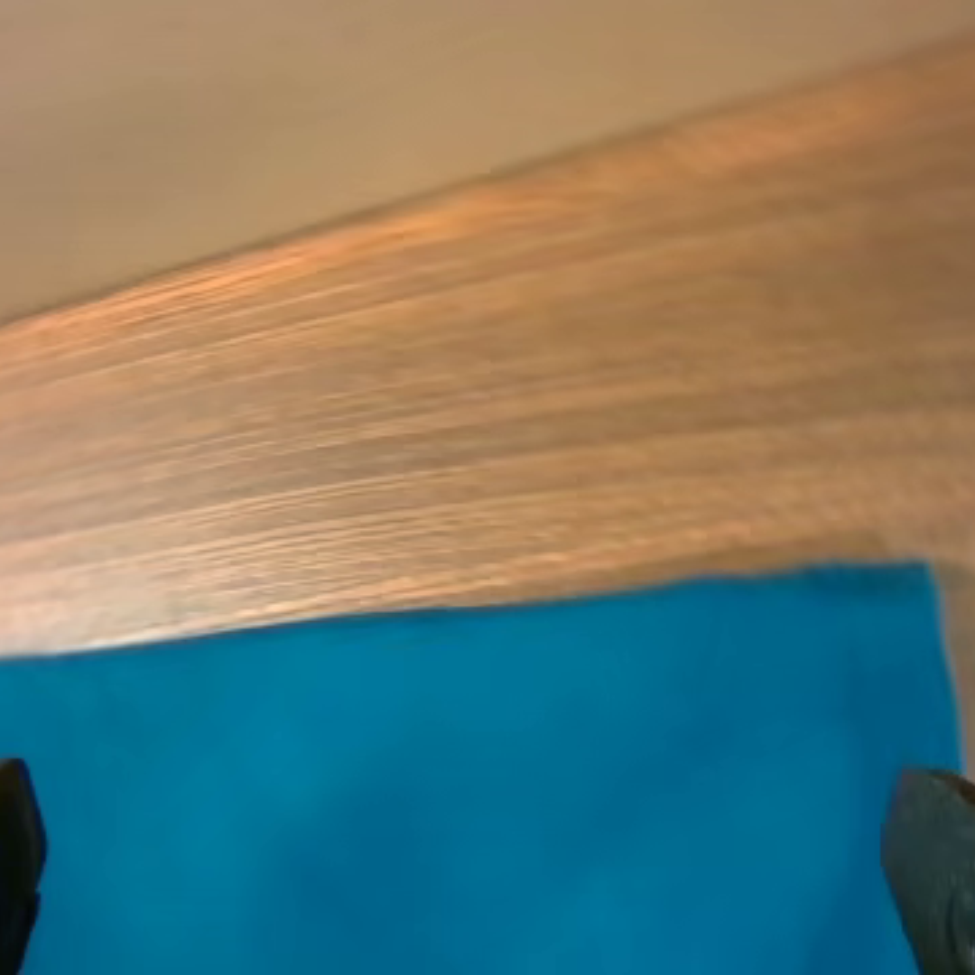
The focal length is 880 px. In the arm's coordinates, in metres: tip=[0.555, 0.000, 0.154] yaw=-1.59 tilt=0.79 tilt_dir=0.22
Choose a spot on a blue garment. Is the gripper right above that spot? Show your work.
Blue garment: pixel (559, 786)
Spot straight below the gripper: (619, 800)
Gap right in the image ≈ -0.017 m
Gap up in the image ≈ 0.004 m
Image right, in the arm's axes = (cos(yaw), sin(yaw)) = (cos(-1.59), sin(-1.59)) = (-0.019, -1.000)
Image up, in the arm's axes = (-sin(yaw), cos(yaw)) = (1.000, -0.019)
Move = gap right × image right + gap up × image up = -0.017 × (-0.019, -1.000) + 0.004 × (1.000, -0.019) = (0.004, 0.017) m
Goal = tip + move = (0.555, 0.000) + (0.004, 0.017) = (0.559, 0.017) m
Distance to move = √(0.004² + 0.017²) = 0.017 m
Lined up (within 0.02 m)? 0.017 < 0.02, so yes
